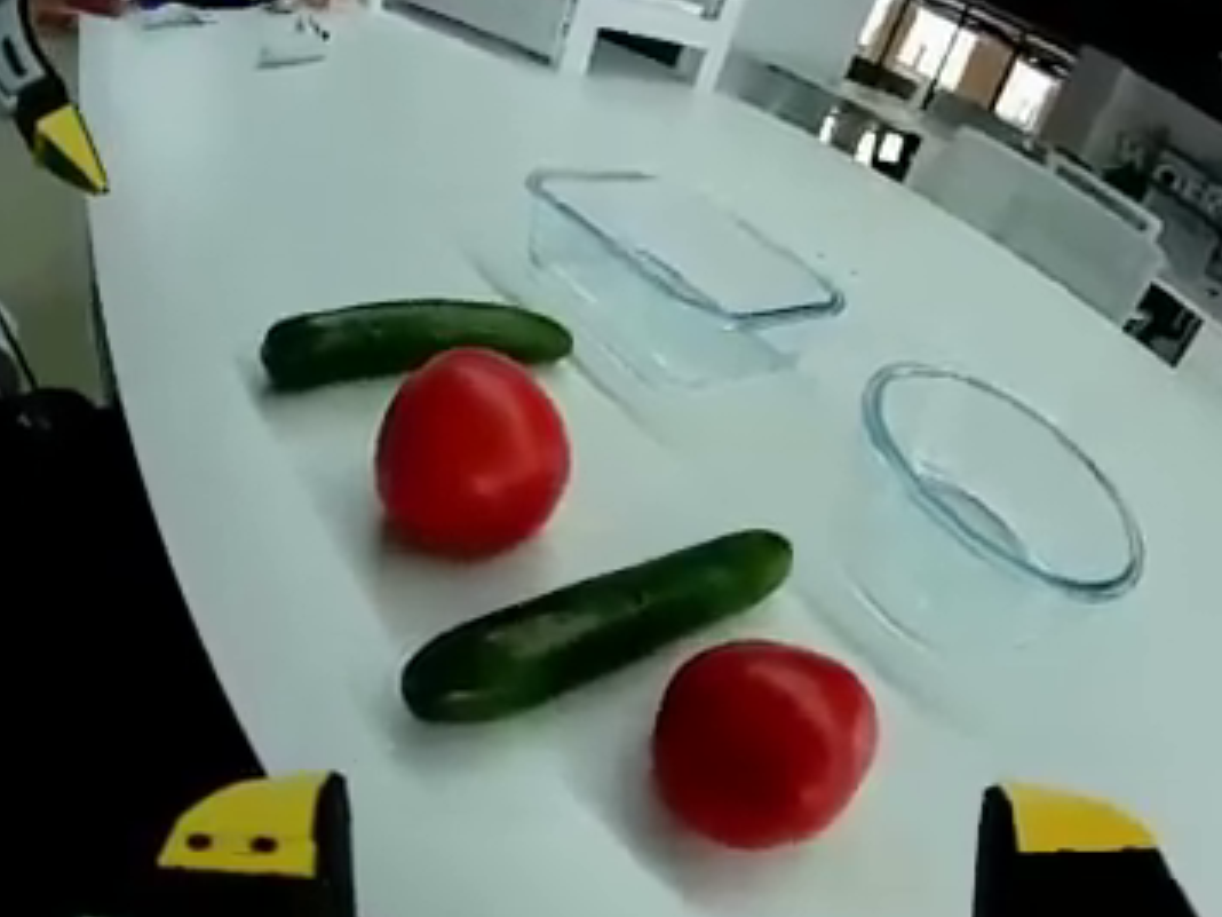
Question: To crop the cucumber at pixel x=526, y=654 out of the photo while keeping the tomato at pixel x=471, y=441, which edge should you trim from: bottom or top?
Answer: bottom

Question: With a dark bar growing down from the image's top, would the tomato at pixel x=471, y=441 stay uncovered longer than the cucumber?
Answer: no

